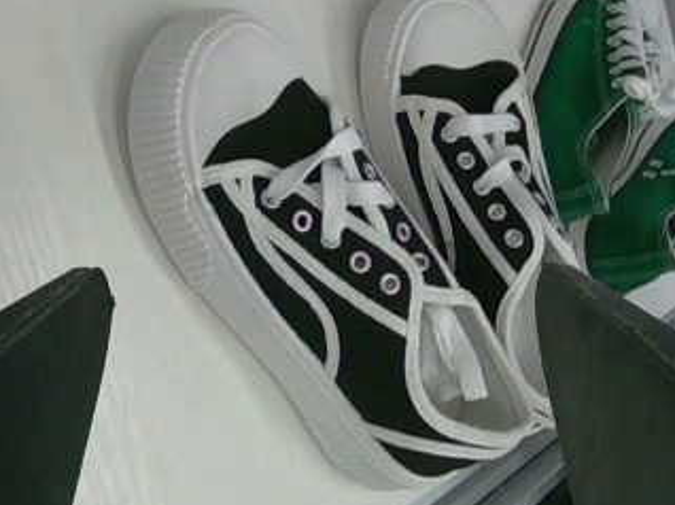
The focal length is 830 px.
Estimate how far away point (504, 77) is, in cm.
44.8
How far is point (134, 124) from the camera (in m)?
0.342
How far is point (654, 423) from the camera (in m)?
0.094
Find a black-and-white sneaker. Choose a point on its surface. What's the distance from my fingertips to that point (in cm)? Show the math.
Where the fingertips would meet: at (319, 288), depth ≈ 14.9 cm
Black-and-white sneaker: at (277, 221), depth ≈ 34.1 cm
Ahead = object depth - fingertip depth = 34.1 - 14.9 = 19.2 cm
Right of the fingertips ≈ -1.6 cm
Down from the fingertips ≈ -0.3 cm
Total distance = sqrt(ahead^2 + right^2 + down^2) = sqrt(19.2^2 + (-1.6)^2 + (-0.3)^2) = 19.3 cm
